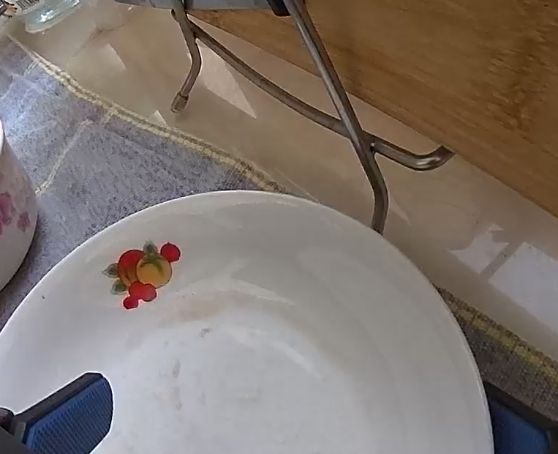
**Does the spot at (396, 23) sit beyond the 300 millimetres mark from the camera?**
No

**I want to know how far the spot at (254, 108) is from the camera.**
251 millimetres

**Quick check: how far is the spot at (231, 195) from the spot at (425, 392)?**
91 millimetres

**Determine whether the spot at (451, 370) or the spot at (44, 145) is closer to the camera.**
The spot at (451, 370)

